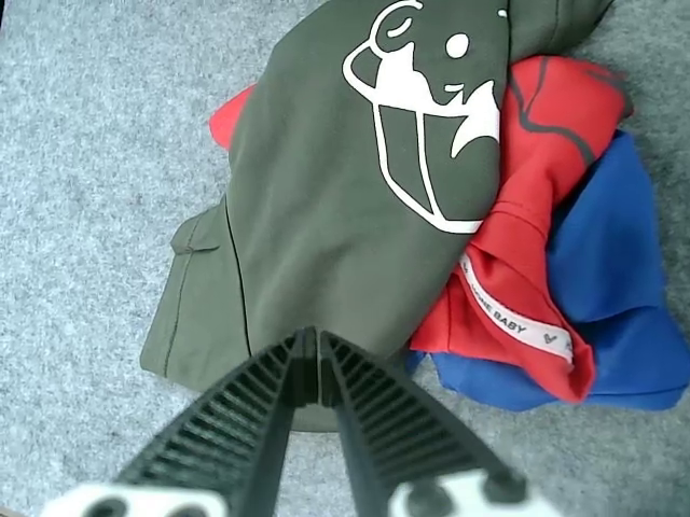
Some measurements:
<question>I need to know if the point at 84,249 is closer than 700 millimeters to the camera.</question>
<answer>Yes</answer>
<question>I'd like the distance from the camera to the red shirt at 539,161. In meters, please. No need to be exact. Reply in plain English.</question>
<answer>The estimated depth of the red shirt at 539,161 from the camera is 0.18 meters.</answer>
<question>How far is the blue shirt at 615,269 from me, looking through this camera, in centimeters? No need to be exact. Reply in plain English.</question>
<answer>The blue shirt at 615,269 has a depth from the camera of 18 centimeters.</answer>
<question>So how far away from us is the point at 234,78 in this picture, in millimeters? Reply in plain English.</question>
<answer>From where the picture was taken, the point at 234,78 is about 309 millimeters away.</answer>
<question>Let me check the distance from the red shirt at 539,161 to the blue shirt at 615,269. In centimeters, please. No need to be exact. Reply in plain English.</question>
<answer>Straight-line distance, the red shirt at 539,161 to the blue shirt at 615,269: 5 centimeters.</answer>
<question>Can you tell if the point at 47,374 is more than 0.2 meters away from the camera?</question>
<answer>Yes</answer>
